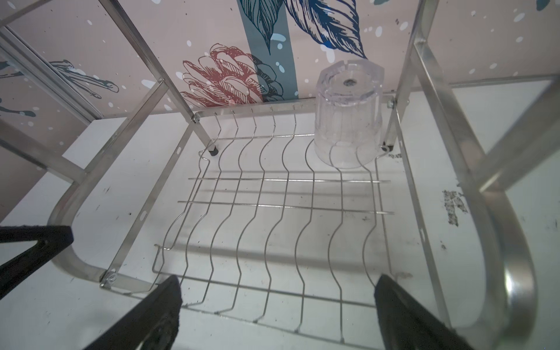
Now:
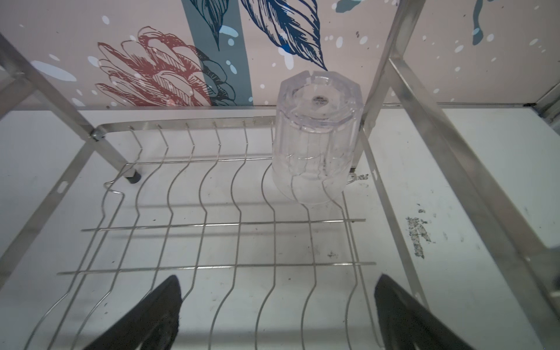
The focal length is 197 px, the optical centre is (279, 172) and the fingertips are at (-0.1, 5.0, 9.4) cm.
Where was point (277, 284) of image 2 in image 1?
[312, 221]
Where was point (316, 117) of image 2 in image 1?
[344, 93]
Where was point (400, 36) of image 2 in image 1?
[423, 21]
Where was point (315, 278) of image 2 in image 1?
[342, 219]
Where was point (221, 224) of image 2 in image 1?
[274, 179]
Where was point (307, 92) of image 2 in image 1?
[341, 76]
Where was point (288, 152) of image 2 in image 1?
[325, 126]
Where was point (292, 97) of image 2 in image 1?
[328, 82]
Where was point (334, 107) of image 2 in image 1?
[361, 86]
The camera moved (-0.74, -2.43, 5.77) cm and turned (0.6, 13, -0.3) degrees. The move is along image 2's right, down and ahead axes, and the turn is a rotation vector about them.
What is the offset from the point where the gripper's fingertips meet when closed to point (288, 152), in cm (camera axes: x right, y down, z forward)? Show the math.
Match in image 1: (325, 126)
Lens distortion: small, but non-square pixels can throw off triangulation
Depth ~ 17.5 cm
Right of the camera ~ 0.8 cm
Down from the camera ~ -1.6 cm
From the fingertips = (right, down, depth) - fingertips = (0.8, -1.6, 17.5) - (-0.1, 5.0, 9.4) = (0.9, -6.6, 8.1) cm
Between the fingers? no
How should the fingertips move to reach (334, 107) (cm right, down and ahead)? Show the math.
Match in image 1: (361, 86)
Lens distortion: small
Without the rotation = (361, 86) rotated by (-0.6, -13, 0.3) degrees = (312, 94)
Disparity in x = 312 - 334 = -22 px
Pixels from centre = 312 - 279 = 33 px
Depth = (focal length * move right - pixels from centre * move ahead) / disparity = (197 * (-0.74) - 33 * 5.77) / (-22) = (-145.78 - 190.41) / (-22) = -336.19 / (-22) = 15.3 cm
Right of the camera ~ 4.3 cm
Down from the camera ~ -4.7 cm
From the fingertips = (right, down, depth) - fingertips = (4.3, -4.7, 15.3) - (-0.1, 5.0, 9.4) = (4.4, -9.7, 5.9) cm
Between the fingers? no
